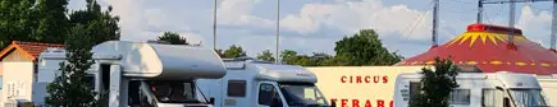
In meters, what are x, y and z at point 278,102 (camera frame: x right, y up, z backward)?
(-0.01, -1.04, -22.96)

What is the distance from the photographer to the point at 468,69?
96.3 feet

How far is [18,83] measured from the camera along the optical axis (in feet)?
77.9

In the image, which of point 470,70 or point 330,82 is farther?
point 330,82

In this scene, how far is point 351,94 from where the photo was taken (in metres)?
38.5

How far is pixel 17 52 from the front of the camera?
29920 millimetres

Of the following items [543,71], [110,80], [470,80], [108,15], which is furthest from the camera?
[108,15]

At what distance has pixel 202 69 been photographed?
68.8 feet

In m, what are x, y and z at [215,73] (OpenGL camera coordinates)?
(-1.24, -0.39, -21.31)

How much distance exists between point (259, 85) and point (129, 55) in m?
3.76

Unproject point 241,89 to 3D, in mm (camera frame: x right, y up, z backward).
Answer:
(-813, -798, -23594)

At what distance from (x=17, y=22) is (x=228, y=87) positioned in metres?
24.0

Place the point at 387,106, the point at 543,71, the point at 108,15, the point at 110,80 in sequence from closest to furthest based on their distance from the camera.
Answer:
1. the point at 110,80
2. the point at 387,106
3. the point at 543,71
4. the point at 108,15

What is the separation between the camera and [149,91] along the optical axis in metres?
20.3

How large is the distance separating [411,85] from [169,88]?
29.2 ft

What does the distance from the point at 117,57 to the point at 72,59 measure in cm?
140

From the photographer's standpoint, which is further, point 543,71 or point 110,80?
point 543,71

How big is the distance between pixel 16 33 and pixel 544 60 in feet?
76.3

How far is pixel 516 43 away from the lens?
166ft

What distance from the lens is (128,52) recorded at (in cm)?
2046

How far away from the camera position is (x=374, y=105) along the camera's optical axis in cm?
3758

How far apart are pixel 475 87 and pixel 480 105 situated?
46 centimetres

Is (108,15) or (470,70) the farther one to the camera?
(108,15)
